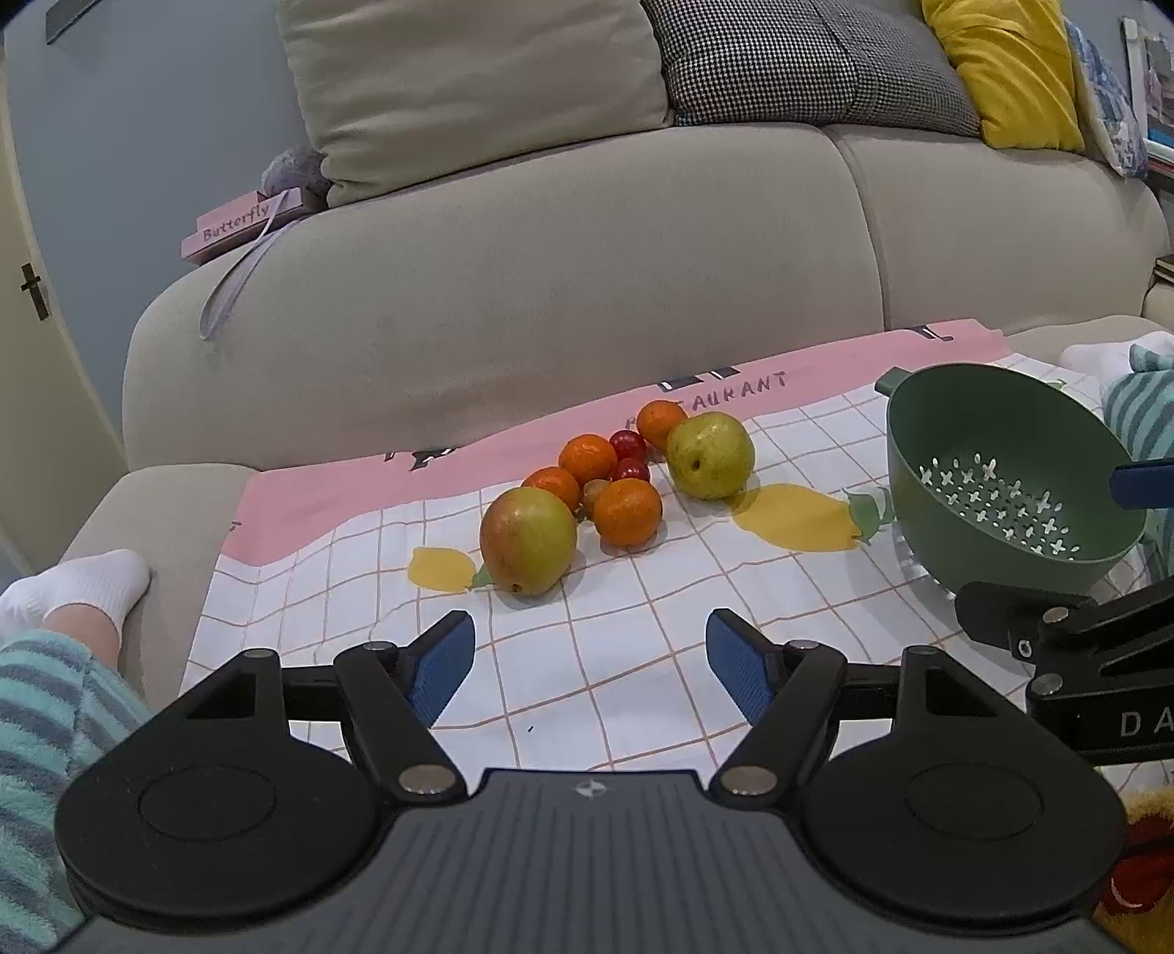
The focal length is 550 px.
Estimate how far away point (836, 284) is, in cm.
54.9
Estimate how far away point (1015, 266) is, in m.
0.55
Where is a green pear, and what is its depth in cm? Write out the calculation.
Position in the image: (710, 453)
Edge pixels: (697, 415), (725, 499)
Size in the image = √((725 - 697)² + (499 - 415)²) = 89 px
Real size ≈ 6.1 cm
Distance from the camera = focal length · real size / size in the image = 550 · 6.1 / 89 = 37.7 cm
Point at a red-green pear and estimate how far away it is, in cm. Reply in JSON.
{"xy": [527, 540], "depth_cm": 32.7}
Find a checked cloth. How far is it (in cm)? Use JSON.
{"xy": [624, 661], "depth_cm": 28.3}
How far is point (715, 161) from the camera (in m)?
0.51
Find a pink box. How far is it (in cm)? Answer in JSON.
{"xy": [243, 224], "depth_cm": 51.9}
